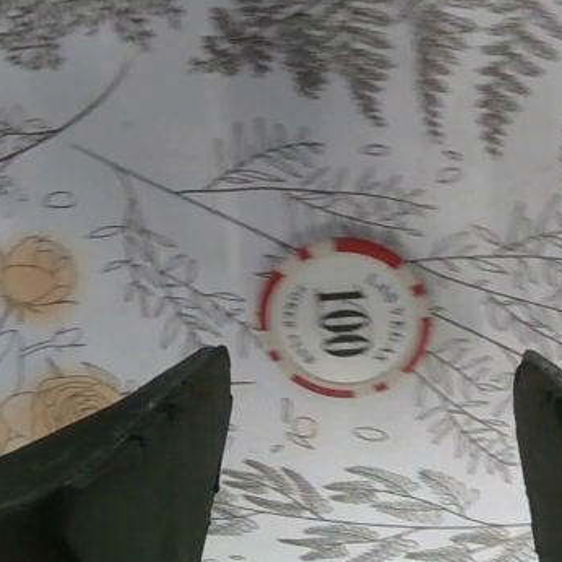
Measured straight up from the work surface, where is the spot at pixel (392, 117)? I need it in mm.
0

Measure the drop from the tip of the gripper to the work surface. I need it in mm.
17

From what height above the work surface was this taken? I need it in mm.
149

